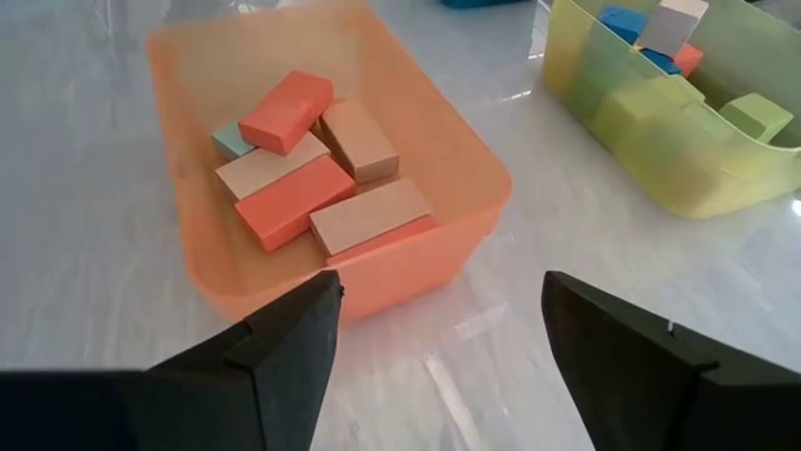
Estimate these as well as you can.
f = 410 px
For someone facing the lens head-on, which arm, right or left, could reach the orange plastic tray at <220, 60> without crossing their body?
Right.
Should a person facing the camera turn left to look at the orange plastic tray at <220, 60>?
No.
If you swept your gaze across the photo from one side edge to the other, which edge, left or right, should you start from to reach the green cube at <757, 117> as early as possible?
Right.
